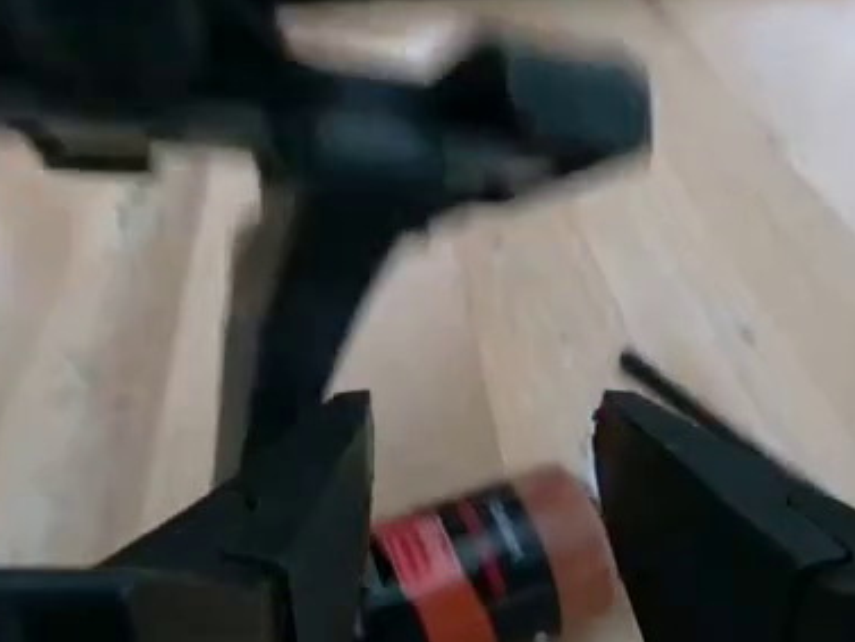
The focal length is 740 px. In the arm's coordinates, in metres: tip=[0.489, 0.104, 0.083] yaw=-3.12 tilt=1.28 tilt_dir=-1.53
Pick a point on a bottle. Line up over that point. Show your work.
Bottle: pixel (486, 563)
Spot straight below the gripper: (484, 585)
Offset right in the image: about 0.000 m
Offset up in the image: about 0.004 m
Image right, in the arm's axes = (cos(yaw), sin(yaw)) = (cos(-3.12), sin(-3.12)) = (-1.000, -0.022)
Image up, in the arm's axes = (-sin(yaw), cos(yaw)) = (0.022, -1.000)
Move = offset right * image right + offset up * image up = 0.000 * (-1.000, -0.022) + 0.004 * (0.022, -1.000) = (0.000, -0.004) m
New position = tip + move = (0.489, 0.104) + (0.000, -0.004) = (0.489, 0.100) m
Distance to move = sqrt(0.000^2 + (-0.004)^2) = 0.004 m
Lined up before moving (within 0.02 m)? 0.004 < 0.02, so yes
